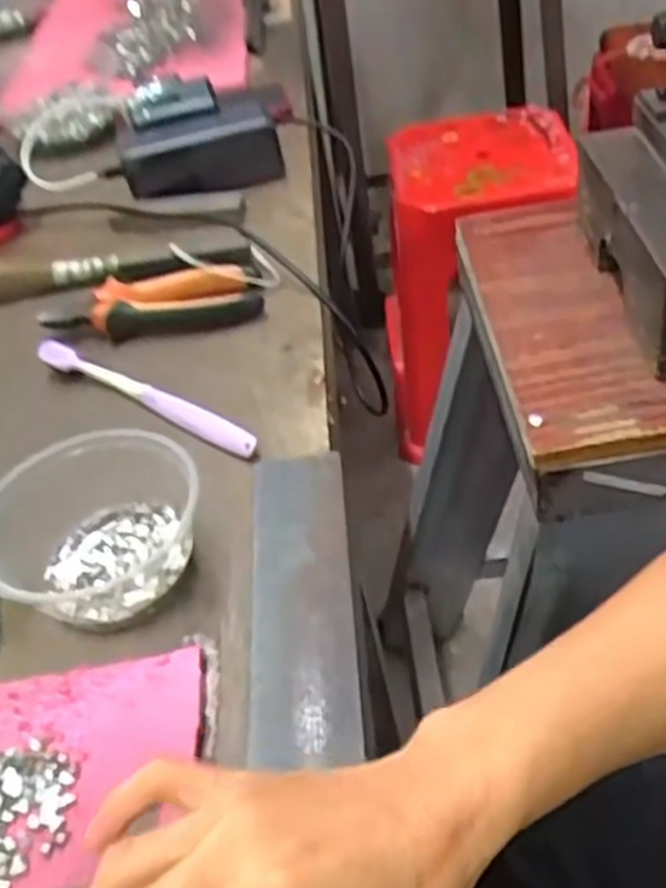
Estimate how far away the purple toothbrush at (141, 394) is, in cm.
54.3
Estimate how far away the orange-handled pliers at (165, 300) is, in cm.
60.9
